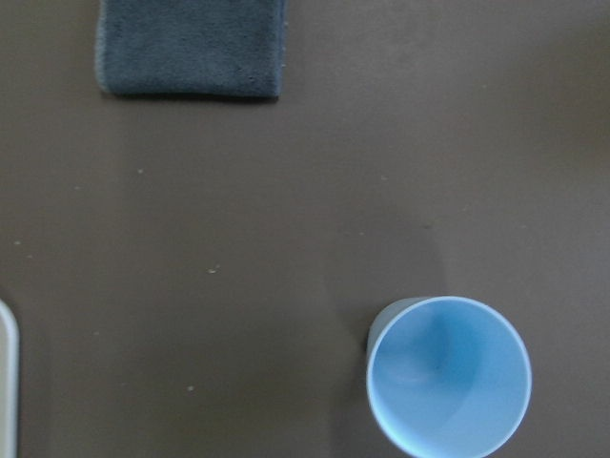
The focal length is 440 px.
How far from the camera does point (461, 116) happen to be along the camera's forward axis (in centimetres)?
29.9

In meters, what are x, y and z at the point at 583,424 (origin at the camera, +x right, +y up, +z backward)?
(0.181, -0.128, -0.286)

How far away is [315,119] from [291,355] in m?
0.159

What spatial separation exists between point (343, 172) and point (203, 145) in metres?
0.097

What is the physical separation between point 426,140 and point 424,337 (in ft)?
0.431

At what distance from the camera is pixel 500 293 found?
11.50 inches

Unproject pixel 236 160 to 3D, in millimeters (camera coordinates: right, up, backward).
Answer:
(-47, 45, -300)

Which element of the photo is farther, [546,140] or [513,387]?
[546,140]

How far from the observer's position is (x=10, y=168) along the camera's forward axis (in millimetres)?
303

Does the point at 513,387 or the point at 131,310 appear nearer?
the point at 513,387

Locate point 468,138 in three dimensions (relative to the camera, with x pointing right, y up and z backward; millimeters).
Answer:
(110, 60, -298)

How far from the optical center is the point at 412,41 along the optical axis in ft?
0.993

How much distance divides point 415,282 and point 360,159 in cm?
9.0

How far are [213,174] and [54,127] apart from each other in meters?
0.115

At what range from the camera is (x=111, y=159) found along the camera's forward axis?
302 millimetres

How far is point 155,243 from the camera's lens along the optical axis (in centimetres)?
29.8

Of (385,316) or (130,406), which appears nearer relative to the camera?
(385,316)

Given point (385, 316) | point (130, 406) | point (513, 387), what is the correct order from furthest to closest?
point (130, 406) > point (385, 316) > point (513, 387)

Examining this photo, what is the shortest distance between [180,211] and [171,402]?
0.416 ft

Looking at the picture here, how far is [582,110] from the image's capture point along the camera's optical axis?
0.297 meters

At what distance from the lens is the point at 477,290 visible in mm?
293

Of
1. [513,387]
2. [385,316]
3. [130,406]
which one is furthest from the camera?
[130,406]

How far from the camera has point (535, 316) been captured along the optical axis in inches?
11.45
